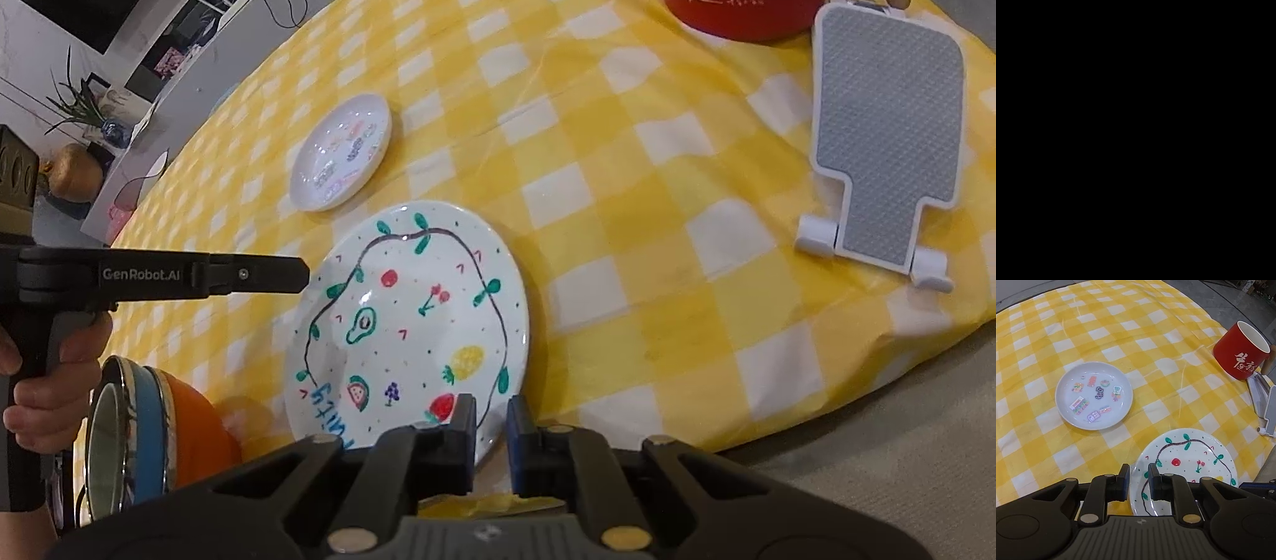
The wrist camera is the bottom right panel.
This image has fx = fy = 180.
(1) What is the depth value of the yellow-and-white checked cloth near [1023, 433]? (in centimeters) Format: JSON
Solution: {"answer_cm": 18.3}
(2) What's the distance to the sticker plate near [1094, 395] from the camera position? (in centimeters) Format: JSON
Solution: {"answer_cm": 21.9}
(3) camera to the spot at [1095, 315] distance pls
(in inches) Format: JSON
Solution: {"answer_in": 11.3}
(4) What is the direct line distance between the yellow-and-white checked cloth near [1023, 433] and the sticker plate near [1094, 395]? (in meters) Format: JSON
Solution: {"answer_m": 0.104}
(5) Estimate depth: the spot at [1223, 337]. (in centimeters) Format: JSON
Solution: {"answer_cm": 27.3}
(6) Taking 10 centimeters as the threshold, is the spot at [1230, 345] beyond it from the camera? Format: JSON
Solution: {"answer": true}
